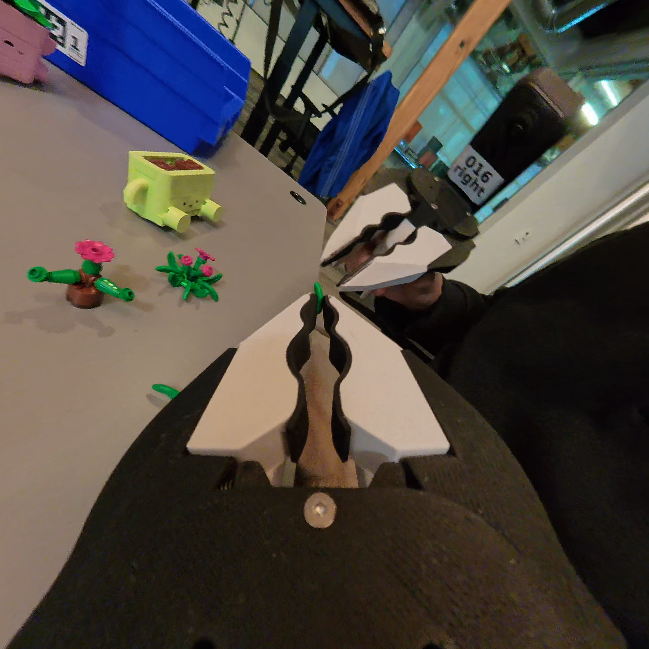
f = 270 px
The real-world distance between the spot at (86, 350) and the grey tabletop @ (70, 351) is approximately 6 mm.
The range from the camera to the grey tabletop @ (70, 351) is 134 mm.
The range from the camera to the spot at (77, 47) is 263 mm.
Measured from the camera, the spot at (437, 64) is 2052 mm away.
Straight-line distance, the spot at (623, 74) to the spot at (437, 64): 1768 mm.
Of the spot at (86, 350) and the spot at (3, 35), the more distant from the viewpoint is the spot at (3, 35).
